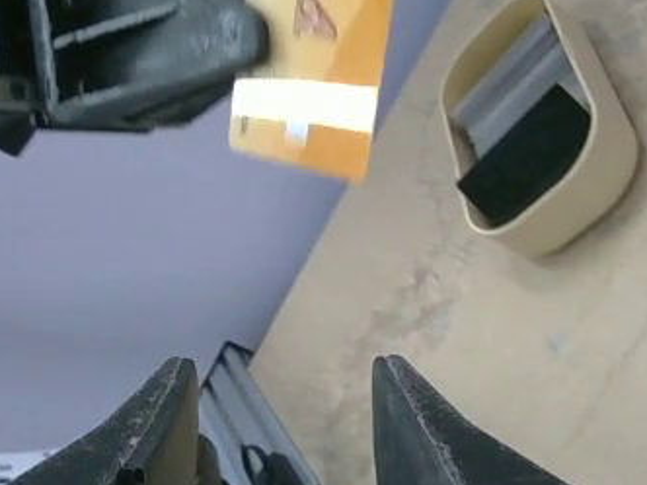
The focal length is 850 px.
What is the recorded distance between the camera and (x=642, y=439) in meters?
0.401

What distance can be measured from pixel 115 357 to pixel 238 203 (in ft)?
0.616

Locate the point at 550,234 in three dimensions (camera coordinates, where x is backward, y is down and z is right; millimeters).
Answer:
(-486, -4, 128)

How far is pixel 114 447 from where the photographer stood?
98 millimetres

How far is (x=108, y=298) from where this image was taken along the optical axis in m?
0.779

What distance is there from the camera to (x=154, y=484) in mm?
93

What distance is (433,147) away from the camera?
2.227ft

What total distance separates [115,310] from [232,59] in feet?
1.914

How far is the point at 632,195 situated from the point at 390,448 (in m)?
0.399

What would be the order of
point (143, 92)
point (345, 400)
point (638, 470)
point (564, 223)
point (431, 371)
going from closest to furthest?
point (143, 92), point (638, 470), point (564, 223), point (431, 371), point (345, 400)

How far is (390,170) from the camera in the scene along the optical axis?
721 mm

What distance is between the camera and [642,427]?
40.4 centimetres

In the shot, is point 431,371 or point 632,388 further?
point 431,371

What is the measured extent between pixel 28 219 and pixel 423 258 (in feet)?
1.146

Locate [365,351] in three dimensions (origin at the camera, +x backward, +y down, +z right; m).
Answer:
(-0.638, 0.083, 0.031)

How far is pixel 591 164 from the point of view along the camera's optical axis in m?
0.459

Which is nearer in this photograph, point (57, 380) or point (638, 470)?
point (638, 470)

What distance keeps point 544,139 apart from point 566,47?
65 mm

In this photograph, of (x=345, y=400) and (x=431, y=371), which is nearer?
(x=431, y=371)

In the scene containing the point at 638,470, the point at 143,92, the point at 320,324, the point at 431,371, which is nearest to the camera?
the point at 143,92

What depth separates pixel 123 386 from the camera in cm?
81.1

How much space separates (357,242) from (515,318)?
228 millimetres

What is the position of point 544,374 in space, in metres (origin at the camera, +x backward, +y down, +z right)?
(-0.473, 0.074, 0.123)
